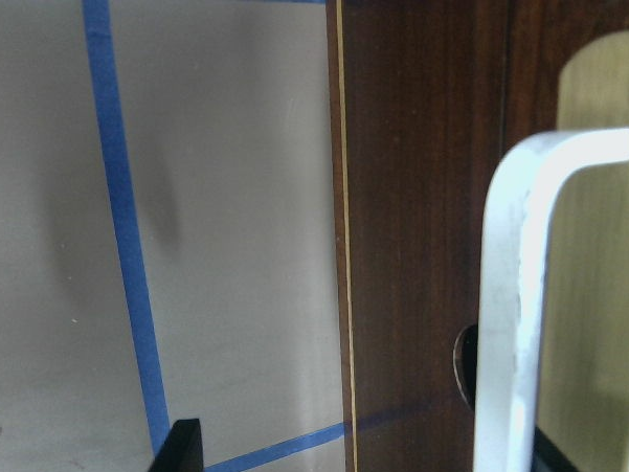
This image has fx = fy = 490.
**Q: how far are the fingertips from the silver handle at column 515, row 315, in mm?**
about 74 millimeters

